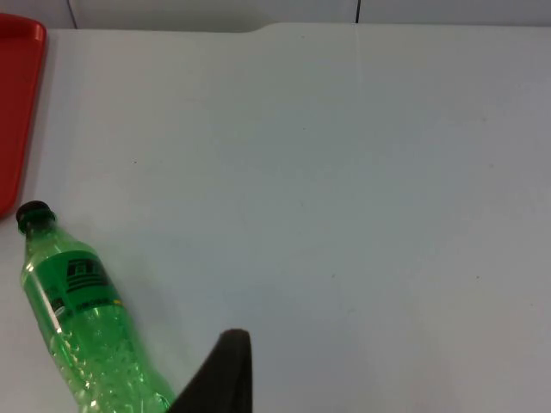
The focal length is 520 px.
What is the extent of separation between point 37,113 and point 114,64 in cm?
12.0

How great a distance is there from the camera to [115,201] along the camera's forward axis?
523 millimetres

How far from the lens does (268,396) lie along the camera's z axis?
1.295ft

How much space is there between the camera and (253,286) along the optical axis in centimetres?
45.8

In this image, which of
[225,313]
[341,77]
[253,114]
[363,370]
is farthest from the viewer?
[341,77]

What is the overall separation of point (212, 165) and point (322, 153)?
0.119 meters

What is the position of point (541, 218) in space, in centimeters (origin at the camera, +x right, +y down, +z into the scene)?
(25.5, -0.2, 50.5)

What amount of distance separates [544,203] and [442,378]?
0.224 m

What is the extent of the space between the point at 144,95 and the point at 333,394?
42.1cm

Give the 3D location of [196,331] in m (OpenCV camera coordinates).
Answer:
(-0.063, 0.090, 0.429)

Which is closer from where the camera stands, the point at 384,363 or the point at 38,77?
the point at 384,363

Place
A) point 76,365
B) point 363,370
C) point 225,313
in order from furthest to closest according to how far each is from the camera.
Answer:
point 225,313
point 363,370
point 76,365

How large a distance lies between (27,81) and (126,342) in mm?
417

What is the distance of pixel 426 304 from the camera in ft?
1.461

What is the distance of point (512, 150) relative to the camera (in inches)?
22.33

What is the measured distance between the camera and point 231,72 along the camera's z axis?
0.665m

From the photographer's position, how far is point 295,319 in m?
0.436

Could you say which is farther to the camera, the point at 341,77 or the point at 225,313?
the point at 341,77

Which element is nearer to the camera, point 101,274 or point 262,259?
point 101,274

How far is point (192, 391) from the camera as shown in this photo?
0.085 meters

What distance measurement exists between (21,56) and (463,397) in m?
0.648

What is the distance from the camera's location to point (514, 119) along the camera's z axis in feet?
1.973

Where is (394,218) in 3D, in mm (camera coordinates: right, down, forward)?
(116, -2, 506)
